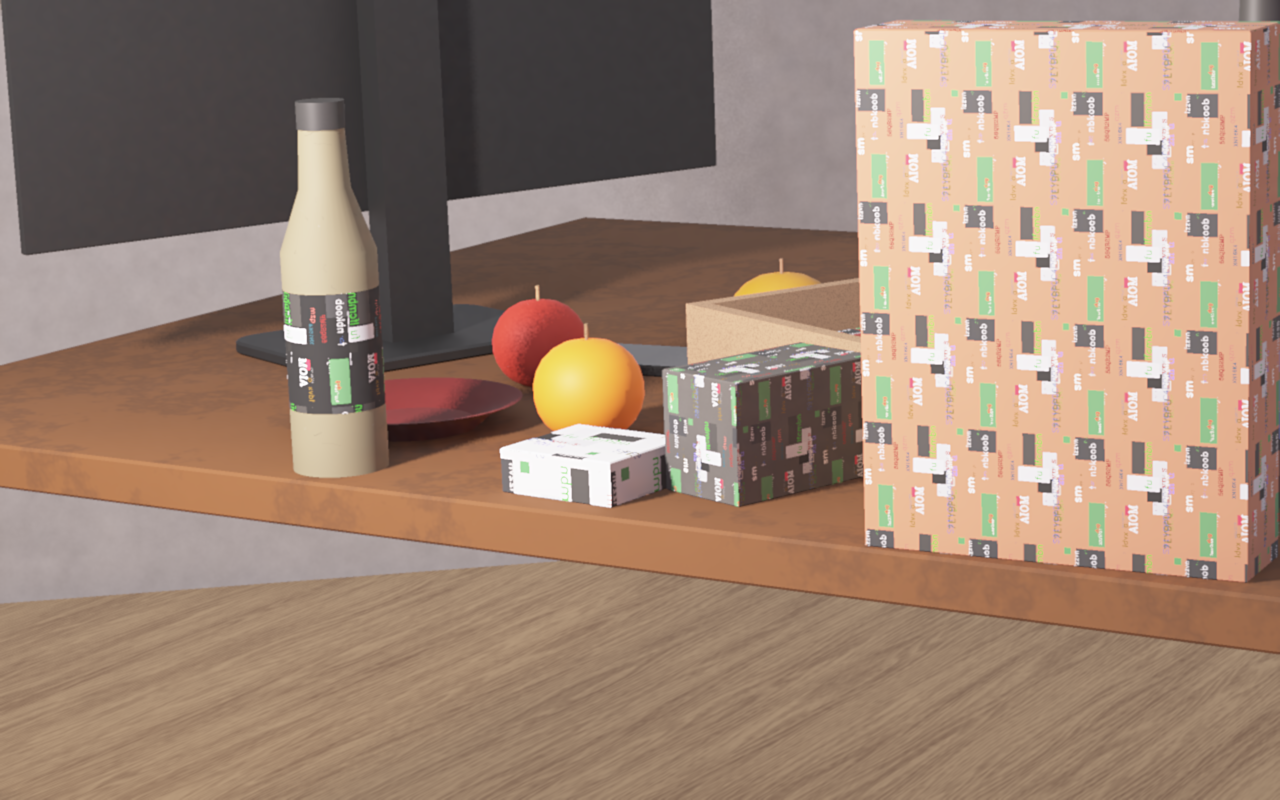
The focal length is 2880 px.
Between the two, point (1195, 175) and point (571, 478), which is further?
point (571, 478)

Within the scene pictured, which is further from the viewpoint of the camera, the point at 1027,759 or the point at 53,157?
the point at 1027,759

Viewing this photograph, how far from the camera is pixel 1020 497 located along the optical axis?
1.529 meters

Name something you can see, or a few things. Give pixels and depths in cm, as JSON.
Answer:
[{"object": "box", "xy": [586, 466], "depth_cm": 169.1}]

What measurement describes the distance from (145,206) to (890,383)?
726 mm

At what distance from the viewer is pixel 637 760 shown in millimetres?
3810

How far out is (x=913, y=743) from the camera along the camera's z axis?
3.835 m

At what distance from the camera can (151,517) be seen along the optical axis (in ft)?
15.439

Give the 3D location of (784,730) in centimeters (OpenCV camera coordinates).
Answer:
(19.6, 44.8, 390.9)

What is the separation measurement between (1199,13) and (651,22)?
8.816ft

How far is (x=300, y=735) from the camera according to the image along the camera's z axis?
3966mm

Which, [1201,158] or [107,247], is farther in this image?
[107,247]

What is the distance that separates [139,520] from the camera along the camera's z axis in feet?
15.433

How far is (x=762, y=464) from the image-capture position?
5.521 feet

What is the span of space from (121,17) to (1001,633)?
8.300 ft

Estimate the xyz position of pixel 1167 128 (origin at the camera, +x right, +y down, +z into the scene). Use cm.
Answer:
(26.5, -13.7, 145.0)

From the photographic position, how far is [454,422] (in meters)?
1.870

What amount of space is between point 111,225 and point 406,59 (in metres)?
0.258
